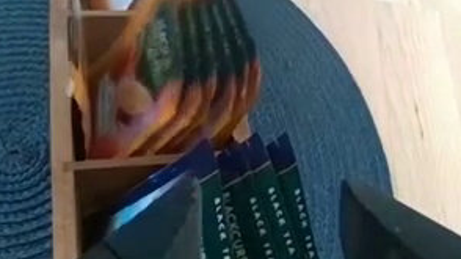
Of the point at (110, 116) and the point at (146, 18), the point at (110, 116) is lower.
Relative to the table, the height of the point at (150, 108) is 6 centimetres.
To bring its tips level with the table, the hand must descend 13 centimetres.
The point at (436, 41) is 0 centimetres above the table.
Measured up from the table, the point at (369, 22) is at 0 centimetres.
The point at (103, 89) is 5 centimetres above the table.
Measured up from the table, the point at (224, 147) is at 7 centimetres.
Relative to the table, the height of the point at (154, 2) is 8 centimetres.
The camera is 23 centimetres above the table.
